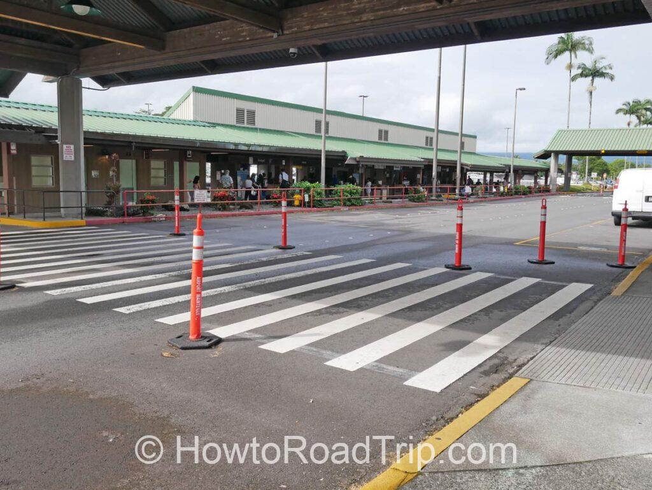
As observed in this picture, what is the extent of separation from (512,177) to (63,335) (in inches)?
2210

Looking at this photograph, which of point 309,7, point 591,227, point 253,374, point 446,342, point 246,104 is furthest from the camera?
point 246,104

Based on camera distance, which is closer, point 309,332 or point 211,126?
point 309,332

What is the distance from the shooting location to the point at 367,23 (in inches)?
481

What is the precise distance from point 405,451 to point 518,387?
1.63 m

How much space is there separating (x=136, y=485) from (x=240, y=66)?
1601 centimetres

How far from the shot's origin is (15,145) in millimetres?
21844

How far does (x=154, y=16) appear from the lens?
14727 millimetres

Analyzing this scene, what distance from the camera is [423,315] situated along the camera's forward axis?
7617mm

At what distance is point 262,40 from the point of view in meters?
14.0

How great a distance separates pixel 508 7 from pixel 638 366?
7.74m

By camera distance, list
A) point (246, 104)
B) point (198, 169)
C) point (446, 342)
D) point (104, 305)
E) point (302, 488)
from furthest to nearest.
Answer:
1. point (246, 104)
2. point (198, 169)
3. point (104, 305)
4. point (446, 342)
5. point (302, 488)

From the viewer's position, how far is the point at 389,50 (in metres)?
14.9

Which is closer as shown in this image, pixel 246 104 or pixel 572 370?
pixel 572 370

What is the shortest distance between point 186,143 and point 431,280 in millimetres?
19073

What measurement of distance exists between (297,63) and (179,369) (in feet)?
42.6

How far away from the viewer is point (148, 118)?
31.1 m

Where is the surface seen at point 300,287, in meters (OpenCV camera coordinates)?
(-0.42, 0.69, 9.35)

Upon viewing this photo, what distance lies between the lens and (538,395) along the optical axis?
4832 mm

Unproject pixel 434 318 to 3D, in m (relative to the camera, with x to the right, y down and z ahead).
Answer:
(1.43, 0.96, 7.49)

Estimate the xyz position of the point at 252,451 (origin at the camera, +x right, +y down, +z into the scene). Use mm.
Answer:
(-499, 1401, 3859)

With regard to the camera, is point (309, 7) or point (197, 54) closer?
point (309, 7)

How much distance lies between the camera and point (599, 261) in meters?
12.6
